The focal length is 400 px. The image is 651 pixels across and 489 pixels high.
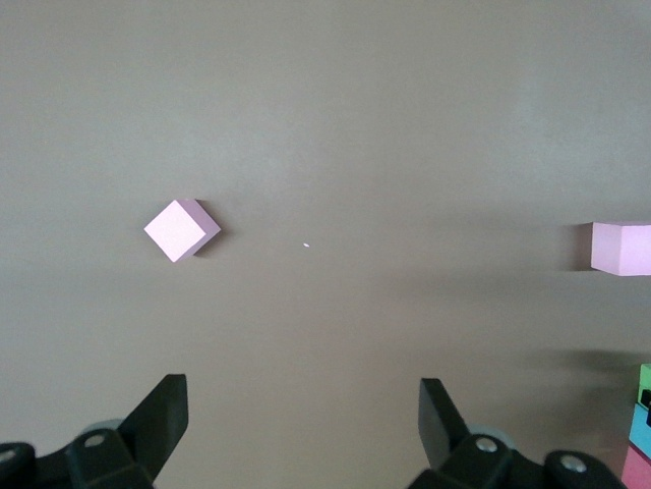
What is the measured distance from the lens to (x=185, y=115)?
552 millimetres

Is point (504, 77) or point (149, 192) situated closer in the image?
point (504, 77)

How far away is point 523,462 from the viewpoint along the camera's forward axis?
10.7 cm

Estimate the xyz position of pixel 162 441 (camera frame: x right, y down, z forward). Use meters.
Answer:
(-0.055, 0.064, 0.129)

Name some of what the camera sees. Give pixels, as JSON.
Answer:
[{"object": "red block", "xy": [637, 469]}, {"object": "light blue block", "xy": [641, 429]}, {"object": "green block", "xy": [645, 375]}]

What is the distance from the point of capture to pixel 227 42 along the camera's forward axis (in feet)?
1.752

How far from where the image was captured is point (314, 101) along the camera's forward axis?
1.764 ft

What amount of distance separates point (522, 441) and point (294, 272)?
428 mm

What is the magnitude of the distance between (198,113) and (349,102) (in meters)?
0.211

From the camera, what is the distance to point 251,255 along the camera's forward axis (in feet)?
1.889

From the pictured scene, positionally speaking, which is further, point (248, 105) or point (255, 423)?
point (255, 423)

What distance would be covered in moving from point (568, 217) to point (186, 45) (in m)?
0.575

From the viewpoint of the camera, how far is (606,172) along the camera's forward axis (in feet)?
1.724

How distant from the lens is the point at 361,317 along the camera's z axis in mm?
578

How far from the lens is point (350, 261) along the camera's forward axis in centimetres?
56.7

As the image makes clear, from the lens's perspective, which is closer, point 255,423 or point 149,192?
point 149,192

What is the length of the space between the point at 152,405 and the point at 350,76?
0.501 meters

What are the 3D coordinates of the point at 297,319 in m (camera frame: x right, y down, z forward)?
(-0.046, 0.104, 0.586)
